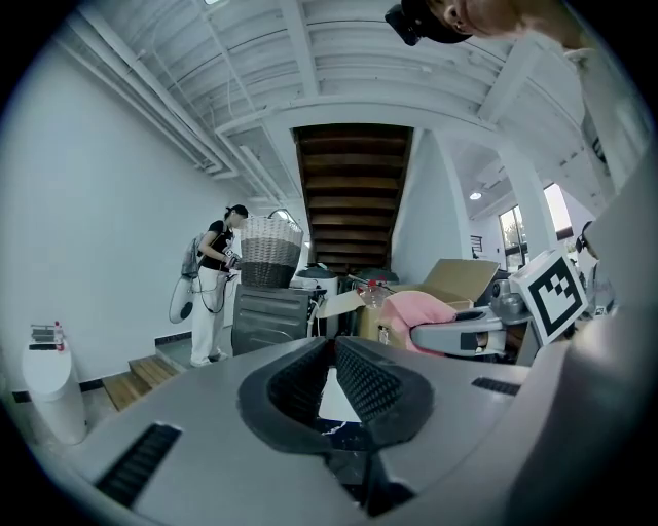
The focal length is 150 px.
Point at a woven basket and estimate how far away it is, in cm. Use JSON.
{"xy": [270, 241], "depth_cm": 84.2}
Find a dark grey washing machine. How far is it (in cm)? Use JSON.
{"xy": [270, 316], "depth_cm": 86.2}
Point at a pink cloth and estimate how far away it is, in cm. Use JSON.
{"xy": [407, 309], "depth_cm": 17.4}
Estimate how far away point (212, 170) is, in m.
1.565
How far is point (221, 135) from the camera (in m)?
1.108
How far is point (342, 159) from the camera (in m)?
1.562
